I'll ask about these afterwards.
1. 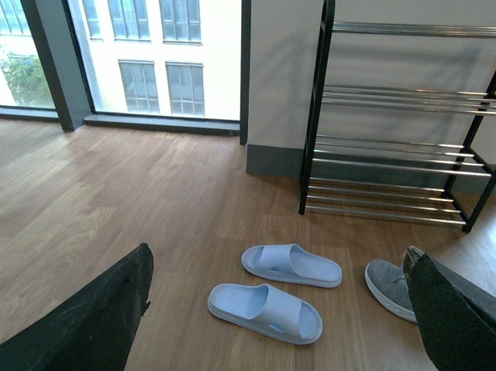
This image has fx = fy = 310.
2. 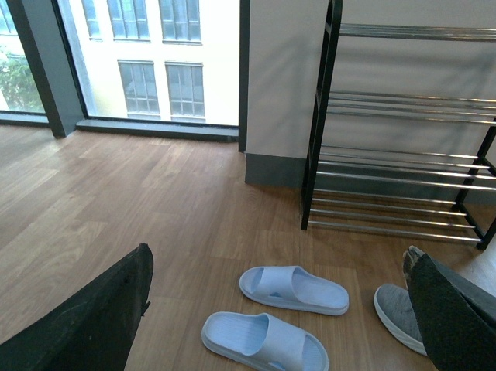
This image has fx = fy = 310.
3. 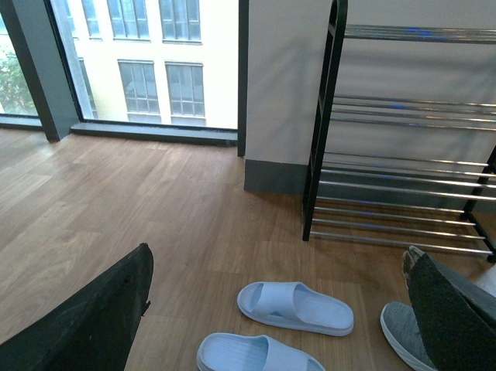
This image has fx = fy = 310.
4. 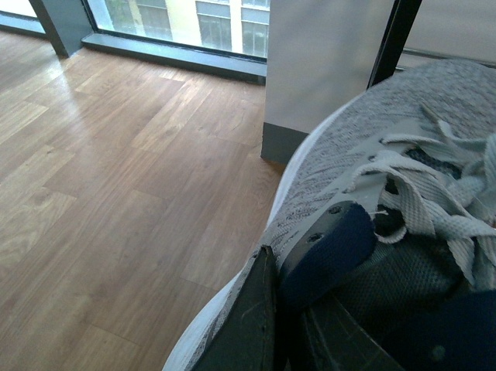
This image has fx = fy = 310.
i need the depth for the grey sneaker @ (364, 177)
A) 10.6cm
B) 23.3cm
A) 10.6cm
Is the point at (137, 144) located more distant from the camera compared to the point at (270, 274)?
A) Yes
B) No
A) Yes
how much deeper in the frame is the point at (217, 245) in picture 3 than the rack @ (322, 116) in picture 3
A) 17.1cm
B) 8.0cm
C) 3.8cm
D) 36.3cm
A) 17.1cm
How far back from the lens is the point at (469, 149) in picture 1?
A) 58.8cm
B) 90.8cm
B) 90.8cm
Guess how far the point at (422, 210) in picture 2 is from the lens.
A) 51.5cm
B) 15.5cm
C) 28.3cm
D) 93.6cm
D) 93.6cm
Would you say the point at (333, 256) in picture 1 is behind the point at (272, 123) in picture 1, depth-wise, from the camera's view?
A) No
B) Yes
A) No
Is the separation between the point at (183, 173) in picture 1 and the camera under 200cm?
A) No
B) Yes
B) Yes
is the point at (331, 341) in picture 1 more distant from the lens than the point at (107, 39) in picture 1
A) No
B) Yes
A) No
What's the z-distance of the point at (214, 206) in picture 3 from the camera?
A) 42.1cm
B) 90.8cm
B) 90.8cm
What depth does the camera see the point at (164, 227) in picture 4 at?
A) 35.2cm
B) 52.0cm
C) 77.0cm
C) 77.0cm
